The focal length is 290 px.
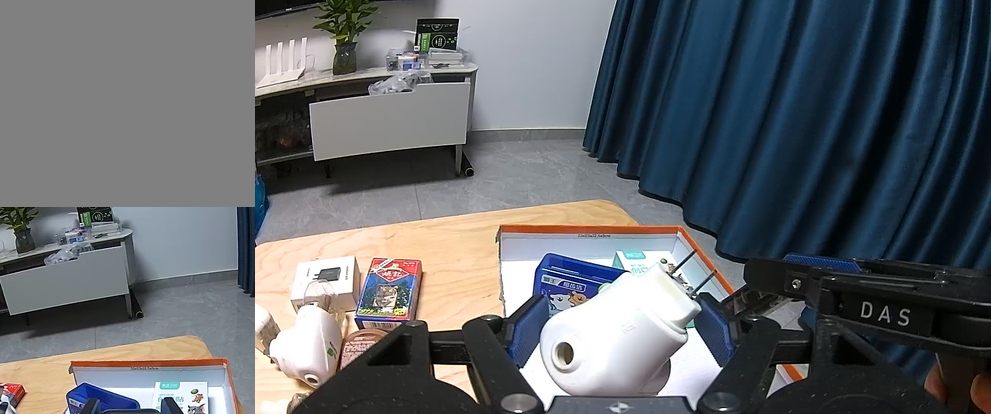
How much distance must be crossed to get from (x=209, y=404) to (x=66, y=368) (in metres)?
0.250

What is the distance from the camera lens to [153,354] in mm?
473

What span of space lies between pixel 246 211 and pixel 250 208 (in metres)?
0.063

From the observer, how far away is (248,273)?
151.1 centimetres

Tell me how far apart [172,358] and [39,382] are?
0.727 feet

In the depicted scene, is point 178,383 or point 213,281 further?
point 213,281

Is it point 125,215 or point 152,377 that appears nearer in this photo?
point 152,377

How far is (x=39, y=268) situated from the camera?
1226 millimetres

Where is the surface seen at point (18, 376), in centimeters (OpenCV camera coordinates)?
(-19.3, 11.4, 46.9)

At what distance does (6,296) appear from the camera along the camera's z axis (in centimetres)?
125.0

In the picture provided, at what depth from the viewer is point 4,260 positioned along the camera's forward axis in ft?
4.388

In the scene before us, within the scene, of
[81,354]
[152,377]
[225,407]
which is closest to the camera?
[225,407]

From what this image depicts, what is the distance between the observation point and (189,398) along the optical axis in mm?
314

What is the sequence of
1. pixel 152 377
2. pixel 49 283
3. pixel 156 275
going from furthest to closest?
pixel 156 275
pixel 49 283
pixel 152 377

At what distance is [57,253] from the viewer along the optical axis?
1278mm

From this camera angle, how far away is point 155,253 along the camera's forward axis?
1.703 metres

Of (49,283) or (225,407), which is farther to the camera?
(49,283)

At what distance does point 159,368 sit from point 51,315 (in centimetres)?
138.6

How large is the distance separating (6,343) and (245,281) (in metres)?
1.372

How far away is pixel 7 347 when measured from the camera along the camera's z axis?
1.366 m

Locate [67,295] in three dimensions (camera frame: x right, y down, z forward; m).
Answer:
(-0.275, -0.071, 1.293)

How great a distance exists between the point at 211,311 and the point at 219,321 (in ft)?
0.407

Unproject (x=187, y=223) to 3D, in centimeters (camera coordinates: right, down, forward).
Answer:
(35.4, -52.4, 162.2)
